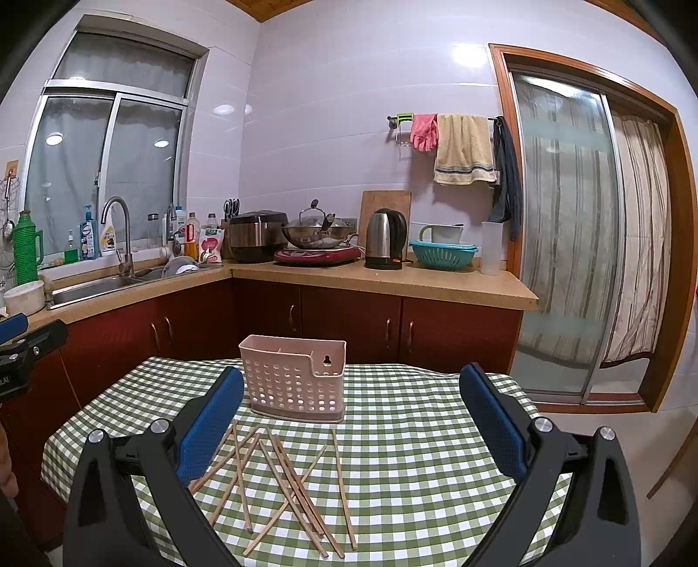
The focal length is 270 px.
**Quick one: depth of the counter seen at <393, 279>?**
82.8 centimeters

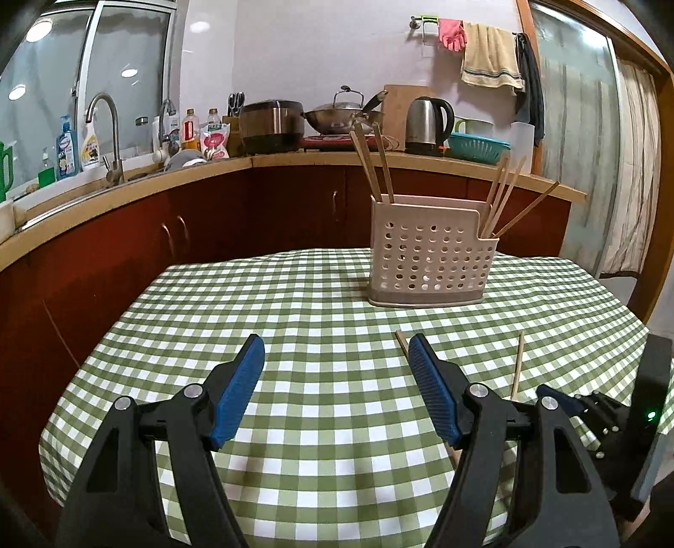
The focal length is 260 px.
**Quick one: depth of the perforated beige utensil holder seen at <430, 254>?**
32.6 centimeters

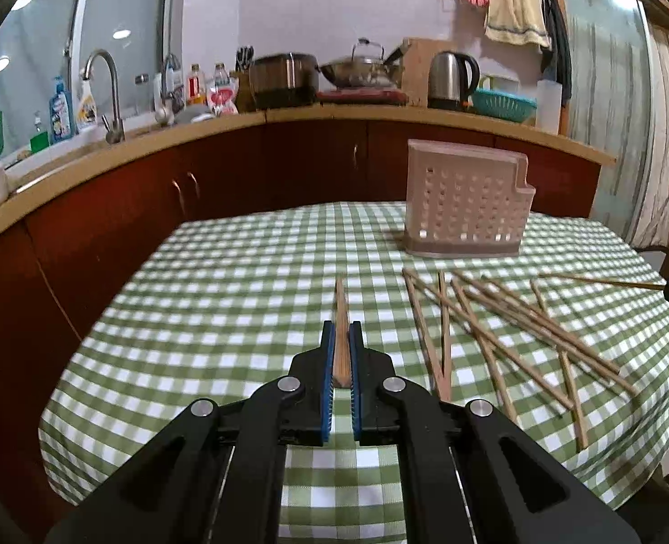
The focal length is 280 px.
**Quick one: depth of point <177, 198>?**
58.4 centimeters

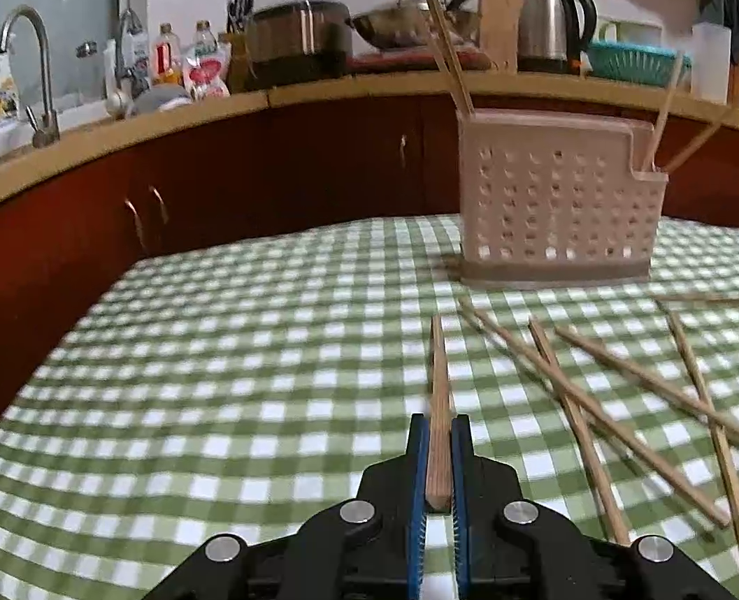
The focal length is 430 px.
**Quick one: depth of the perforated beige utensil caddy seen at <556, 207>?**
32.1 centimeters

